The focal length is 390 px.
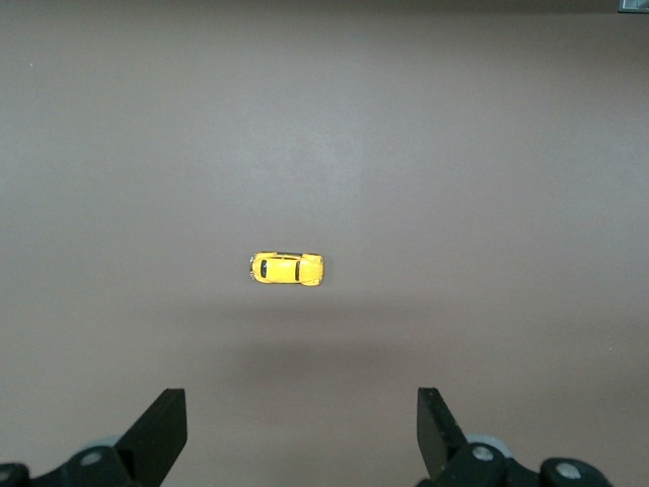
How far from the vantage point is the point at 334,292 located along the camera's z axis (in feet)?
2.018

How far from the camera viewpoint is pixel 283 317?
2.018 ft

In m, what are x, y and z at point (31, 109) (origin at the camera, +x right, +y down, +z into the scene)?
(-0.439, -0.206, 0.579)

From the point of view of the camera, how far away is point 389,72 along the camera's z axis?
59.3cm

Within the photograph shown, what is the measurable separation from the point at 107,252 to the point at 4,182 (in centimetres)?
18.3

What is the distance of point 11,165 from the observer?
0.584m

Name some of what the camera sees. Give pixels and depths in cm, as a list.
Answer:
- car (287, 269): 57.5 cm

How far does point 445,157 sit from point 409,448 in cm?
47.1

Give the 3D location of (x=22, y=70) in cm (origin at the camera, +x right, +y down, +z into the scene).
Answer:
(-44.8, -26.1, 57.4)

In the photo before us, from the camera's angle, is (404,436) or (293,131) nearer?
(293,131)

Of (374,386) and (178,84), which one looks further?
(374,386)

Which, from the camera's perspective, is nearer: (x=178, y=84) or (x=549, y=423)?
(x=178, y=84)

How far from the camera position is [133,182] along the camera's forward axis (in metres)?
0.592

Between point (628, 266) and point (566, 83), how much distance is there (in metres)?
0.308

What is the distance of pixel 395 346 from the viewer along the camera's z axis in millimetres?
625

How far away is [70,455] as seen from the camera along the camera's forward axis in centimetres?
61.7

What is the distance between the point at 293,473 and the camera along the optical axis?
0.634m

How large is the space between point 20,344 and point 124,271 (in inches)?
7.80
